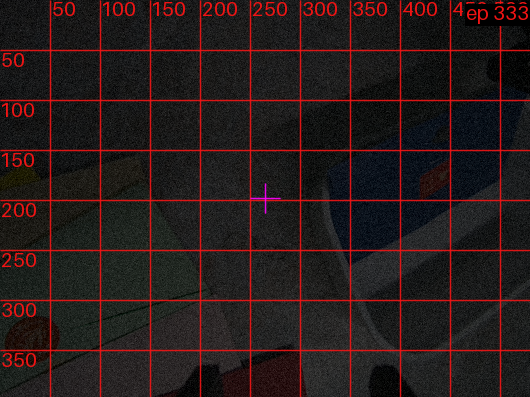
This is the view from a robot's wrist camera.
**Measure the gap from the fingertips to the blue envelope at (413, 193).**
21.3 cm

